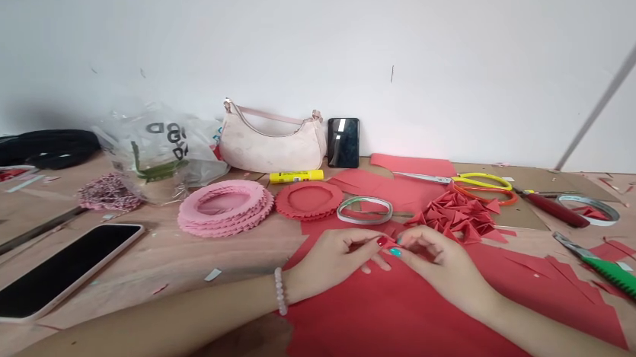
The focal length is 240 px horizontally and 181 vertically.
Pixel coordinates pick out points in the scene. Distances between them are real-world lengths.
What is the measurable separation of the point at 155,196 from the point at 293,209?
0.834 feet

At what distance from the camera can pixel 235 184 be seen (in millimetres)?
503

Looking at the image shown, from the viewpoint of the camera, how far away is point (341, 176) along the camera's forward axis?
554 mm

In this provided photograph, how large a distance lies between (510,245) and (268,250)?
35.8cm

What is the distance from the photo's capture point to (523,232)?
1.252 ft

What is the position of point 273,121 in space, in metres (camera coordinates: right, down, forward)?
(-0.113, -0.196, 0.600)

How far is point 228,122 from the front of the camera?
0.522 metres

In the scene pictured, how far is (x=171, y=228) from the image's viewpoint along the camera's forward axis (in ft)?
1.486

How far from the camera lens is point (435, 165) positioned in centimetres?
55.4

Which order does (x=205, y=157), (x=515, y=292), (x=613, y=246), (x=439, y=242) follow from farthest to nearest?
(x=205, y=157), (x=613, y=246), (x=515, y=292), (x=439, y=242)

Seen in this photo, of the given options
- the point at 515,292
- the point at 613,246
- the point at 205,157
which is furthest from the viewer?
the point at 205,157

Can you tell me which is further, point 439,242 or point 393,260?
point 393,260

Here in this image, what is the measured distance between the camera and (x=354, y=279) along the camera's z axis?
327 millimetres

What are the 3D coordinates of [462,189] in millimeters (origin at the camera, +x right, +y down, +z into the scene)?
(284, 28, 457)

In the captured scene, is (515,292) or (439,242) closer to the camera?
(439,242)

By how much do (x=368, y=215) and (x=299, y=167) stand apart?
0.206m

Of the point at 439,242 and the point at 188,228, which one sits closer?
the point at 439,242

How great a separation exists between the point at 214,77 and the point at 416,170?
1.904 feet

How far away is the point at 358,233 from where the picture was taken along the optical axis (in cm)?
30.8

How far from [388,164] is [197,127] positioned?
1.434ft

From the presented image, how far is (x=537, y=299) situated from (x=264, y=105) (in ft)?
2.148

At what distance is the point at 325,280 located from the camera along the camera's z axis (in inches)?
11.22

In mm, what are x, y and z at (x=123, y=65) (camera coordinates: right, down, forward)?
(-503, -392, 608)
